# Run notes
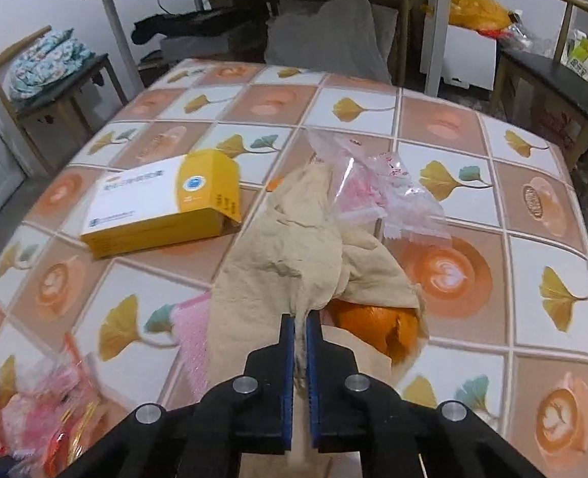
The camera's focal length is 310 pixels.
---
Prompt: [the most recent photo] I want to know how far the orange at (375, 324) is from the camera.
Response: 122mm.

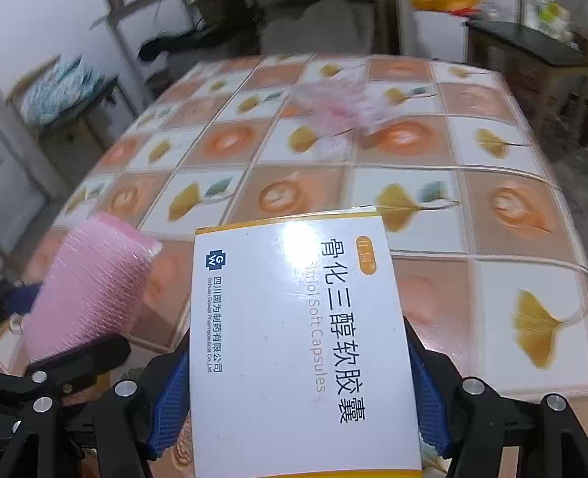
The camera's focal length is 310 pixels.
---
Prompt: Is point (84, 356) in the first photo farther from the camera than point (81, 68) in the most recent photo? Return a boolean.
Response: False

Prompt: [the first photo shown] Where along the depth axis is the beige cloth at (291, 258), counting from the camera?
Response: 134mm.

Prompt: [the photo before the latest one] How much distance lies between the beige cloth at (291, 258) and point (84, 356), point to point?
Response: 172mm.

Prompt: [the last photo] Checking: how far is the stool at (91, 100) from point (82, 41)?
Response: 501mm.

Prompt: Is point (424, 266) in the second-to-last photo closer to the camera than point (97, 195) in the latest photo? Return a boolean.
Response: True

